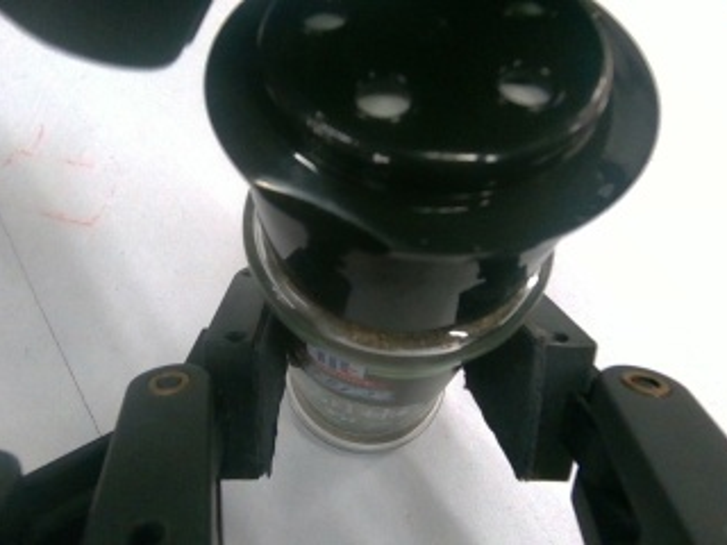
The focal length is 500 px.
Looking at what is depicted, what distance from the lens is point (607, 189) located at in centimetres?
4.1

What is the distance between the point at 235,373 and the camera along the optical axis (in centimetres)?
6.9

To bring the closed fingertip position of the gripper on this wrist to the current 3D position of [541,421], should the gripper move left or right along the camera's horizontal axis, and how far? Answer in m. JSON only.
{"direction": "right", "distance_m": 0.024}

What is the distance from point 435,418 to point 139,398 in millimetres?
89

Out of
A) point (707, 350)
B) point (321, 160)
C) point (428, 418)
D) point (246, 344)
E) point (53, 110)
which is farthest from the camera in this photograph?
point (53, 110)

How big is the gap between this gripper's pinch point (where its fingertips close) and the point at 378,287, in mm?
66

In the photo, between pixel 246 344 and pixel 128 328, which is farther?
pixel 128 328

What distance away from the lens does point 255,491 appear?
0.12 m

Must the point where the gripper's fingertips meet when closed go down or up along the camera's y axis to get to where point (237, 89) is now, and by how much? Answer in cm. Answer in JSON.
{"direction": "up", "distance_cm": 2.2}

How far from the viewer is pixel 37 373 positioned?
0.429 ft

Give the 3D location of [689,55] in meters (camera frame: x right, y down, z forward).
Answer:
(0.132, -0.088, 0.208)

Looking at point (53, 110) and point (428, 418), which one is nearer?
point (428, 418)

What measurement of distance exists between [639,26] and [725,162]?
7.6 centimetres

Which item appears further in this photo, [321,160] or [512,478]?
[512,478]

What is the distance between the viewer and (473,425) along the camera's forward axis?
0.433 feet

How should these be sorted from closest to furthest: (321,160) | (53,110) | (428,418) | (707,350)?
(321,160), (428,418), (707,350), (53,110)

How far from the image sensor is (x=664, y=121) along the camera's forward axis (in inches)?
7.45

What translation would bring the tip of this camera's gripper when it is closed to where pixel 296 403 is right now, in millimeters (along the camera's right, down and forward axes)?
(-17, 23, -1)

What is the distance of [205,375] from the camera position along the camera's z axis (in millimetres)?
65

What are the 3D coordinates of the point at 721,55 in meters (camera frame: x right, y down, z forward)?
(0.144, -0.088, 0.208)

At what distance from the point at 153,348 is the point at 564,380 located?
110 millimetres

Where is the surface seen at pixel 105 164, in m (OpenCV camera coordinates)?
(-0.090, -0.038, 0.167)

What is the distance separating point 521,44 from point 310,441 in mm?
107

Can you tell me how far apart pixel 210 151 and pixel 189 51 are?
0.181 ft

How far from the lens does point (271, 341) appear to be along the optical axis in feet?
0.25

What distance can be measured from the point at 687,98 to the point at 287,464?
197 mm

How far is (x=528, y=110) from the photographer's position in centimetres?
4.1
